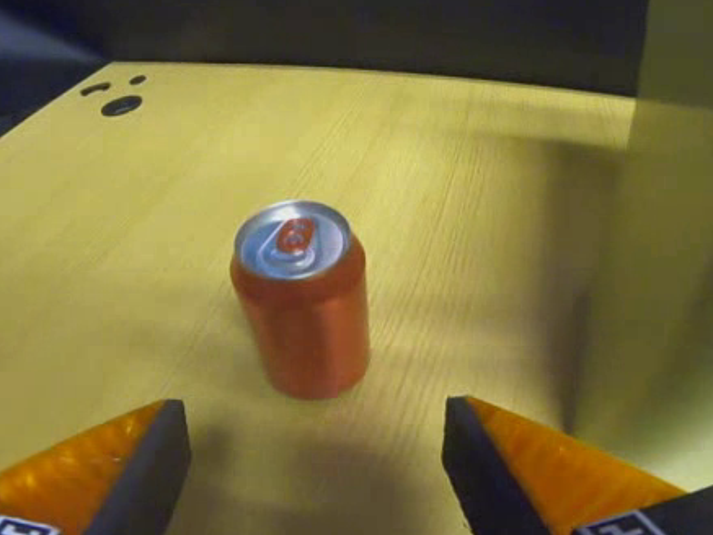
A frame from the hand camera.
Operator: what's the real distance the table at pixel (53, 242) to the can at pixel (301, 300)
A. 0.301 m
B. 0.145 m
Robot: A
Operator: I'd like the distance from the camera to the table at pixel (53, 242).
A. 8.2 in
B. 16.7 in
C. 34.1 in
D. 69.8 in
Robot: B
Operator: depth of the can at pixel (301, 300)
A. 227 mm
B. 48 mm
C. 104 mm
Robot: A
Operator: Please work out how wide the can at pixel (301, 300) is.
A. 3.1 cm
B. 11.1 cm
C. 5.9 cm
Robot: C
